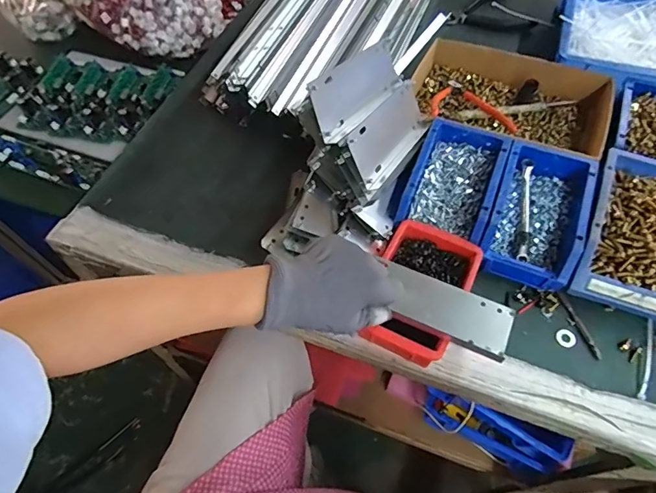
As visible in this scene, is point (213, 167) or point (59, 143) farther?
point (59, 143)

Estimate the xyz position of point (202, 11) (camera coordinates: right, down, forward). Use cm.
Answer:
(-23.8, -44.5, 84.8)

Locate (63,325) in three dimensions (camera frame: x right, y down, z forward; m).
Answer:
(-0.196, 0.059, 0.332)

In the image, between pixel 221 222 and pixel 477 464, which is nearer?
pixel 221 222

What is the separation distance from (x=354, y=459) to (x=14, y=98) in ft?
3.411

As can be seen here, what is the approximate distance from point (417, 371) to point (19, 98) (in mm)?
839

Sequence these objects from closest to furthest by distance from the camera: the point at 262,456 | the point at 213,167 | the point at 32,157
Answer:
the point at 262,456 → the point at 213,167 → the point at 32,157

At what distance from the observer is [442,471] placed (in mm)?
1150

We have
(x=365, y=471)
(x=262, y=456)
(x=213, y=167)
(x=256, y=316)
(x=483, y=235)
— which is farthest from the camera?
(x=365, y=471)

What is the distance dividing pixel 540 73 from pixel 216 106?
1.604 feet

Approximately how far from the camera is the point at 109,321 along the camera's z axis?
0.342m

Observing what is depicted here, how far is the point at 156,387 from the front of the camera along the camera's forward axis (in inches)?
48.56

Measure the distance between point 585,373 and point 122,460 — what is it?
1122 mm

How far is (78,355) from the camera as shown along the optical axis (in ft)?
1.117

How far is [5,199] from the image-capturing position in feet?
2.459

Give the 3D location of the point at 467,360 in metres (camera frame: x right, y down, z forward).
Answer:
(0.150, 0.123, 0.484)

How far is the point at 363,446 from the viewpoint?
43.77 inches

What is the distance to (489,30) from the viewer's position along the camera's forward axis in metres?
0.805

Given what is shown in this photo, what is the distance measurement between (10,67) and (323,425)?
0.968 metres

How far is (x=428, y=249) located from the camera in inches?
20.49

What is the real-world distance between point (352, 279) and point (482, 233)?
203 millimetres

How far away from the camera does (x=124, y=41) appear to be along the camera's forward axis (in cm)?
84.6
